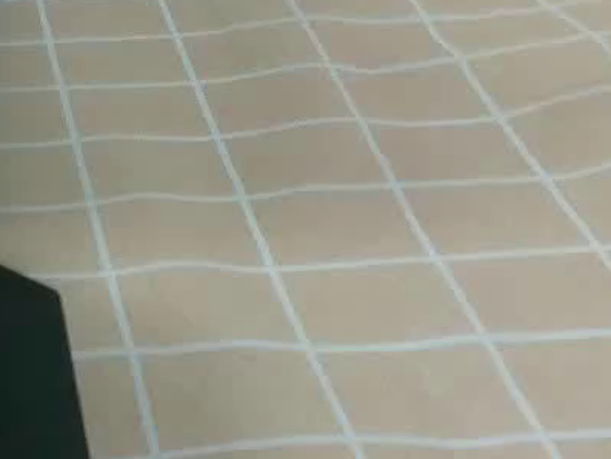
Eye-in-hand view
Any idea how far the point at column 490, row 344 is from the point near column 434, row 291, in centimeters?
3
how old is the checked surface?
Can't tell its age from a photo.
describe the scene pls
A tan or beige surface with a grid of pale lines fills most of the view, and some of the lines look wavy. A dark, flat-sided shape pokes in at the lower left edge. Nothing else is clearly visible on the surface.
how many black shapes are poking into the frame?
There is one, at the lower left.
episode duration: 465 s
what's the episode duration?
465 s
